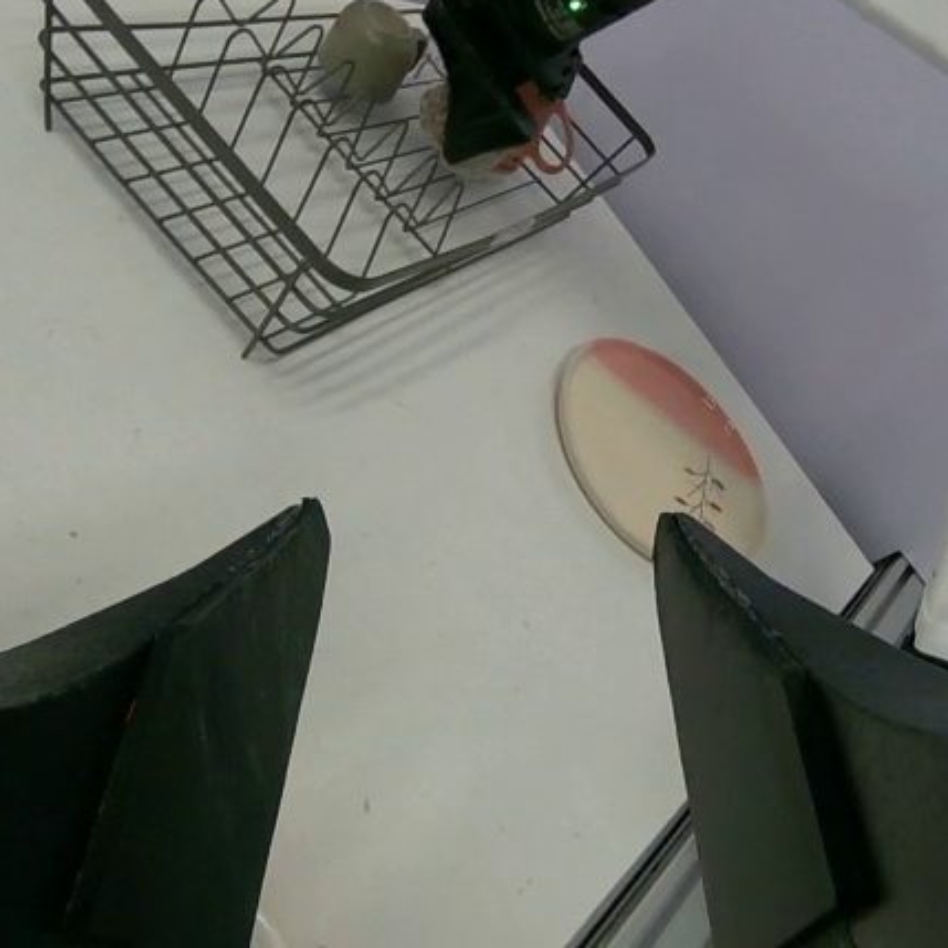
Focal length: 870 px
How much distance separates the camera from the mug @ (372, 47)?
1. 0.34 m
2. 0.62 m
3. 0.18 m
2. 0.62 m
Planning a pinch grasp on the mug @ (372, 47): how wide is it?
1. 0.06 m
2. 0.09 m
1. 0.06 m
